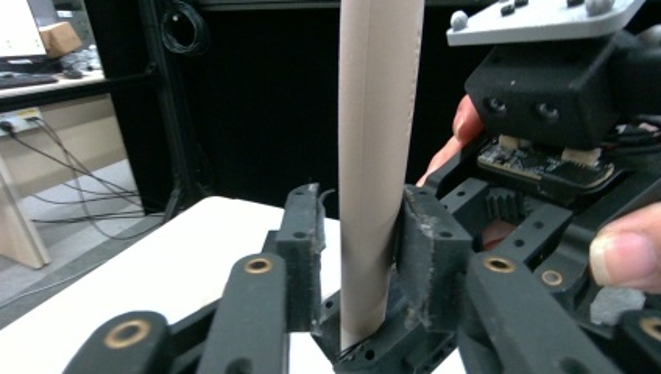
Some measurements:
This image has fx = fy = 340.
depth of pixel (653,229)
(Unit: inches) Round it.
4

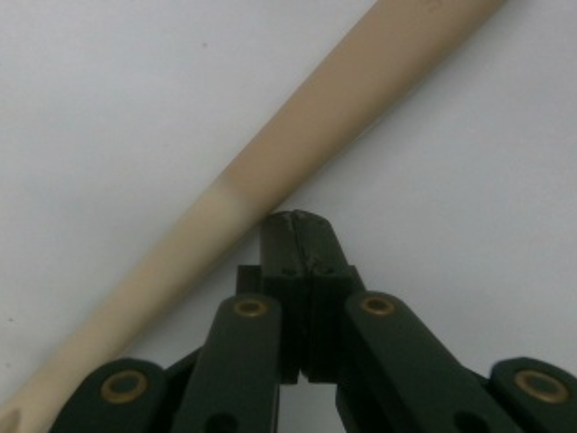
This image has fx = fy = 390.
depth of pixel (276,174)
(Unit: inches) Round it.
4

